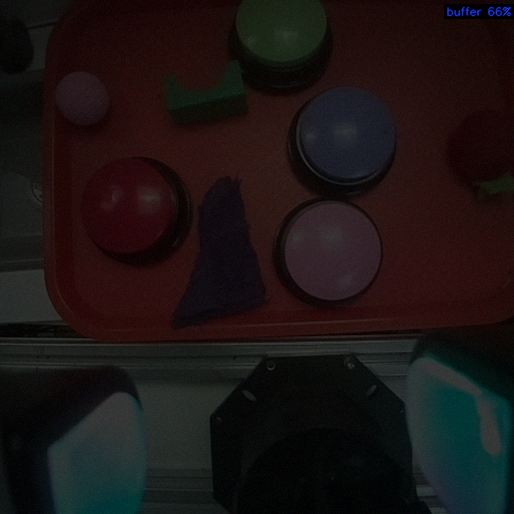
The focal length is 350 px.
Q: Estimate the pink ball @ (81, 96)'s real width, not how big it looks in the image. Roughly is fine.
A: The breadth of the pink ball @ (81, 96) is about 41 mm.
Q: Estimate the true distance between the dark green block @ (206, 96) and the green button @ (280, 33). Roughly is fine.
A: The estimated distance from the green button @ (280, 33) to the dark green block @ (206, 96) is 73 mm.
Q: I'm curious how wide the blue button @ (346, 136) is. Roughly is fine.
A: Edge to edge, the blue button @ (346, 136) spans 73 mm.
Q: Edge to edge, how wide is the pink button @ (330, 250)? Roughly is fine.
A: For the pink button @ (330, 250), the width is 78 mm.
